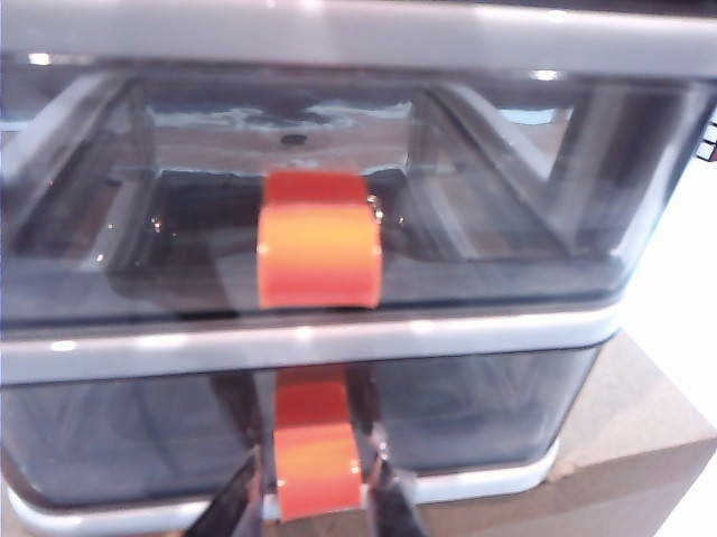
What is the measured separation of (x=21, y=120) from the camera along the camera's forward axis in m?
0.071

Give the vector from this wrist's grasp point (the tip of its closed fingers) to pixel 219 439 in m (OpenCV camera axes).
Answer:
(-0.023, -0.001, 0.016)

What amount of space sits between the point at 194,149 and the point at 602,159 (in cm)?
7.1

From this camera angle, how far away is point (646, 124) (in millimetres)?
89

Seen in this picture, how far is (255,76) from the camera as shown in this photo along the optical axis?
70 mm

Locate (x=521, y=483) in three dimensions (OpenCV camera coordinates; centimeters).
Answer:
(4.0, 5.6, 13.4)

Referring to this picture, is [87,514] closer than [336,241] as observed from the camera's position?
No

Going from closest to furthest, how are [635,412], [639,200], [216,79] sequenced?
[216,79], [639,200], [635,412]

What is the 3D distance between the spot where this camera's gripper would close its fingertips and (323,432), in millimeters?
8

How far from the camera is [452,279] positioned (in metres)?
0.100

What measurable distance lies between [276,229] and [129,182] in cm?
2.7

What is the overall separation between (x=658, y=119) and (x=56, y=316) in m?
0.109

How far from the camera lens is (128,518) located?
115mm

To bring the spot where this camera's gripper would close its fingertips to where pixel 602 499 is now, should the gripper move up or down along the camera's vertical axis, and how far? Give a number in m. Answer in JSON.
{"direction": "down", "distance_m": 0.032}

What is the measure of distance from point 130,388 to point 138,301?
0.066ft

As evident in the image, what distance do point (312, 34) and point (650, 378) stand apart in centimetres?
15.9

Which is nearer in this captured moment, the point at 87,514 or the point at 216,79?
the point at 216,79

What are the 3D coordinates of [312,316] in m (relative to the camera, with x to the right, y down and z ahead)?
(-0.010, 0.009, 0.095)

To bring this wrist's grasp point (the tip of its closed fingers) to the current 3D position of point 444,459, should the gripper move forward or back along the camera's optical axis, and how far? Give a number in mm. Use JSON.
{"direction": "forward", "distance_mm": 33}

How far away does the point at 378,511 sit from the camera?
0.080 metres

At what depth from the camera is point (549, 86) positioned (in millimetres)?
81

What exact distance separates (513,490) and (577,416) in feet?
0.109

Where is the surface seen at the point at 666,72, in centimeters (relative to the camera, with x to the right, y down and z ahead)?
(4.6, -3.1, 7.9)

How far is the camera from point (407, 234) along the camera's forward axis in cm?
9.3

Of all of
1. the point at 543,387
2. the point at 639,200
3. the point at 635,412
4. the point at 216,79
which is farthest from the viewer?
the point at 635,412

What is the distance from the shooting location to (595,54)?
7.3 centimetres

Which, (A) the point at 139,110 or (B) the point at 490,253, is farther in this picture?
(B) the point at 490,253
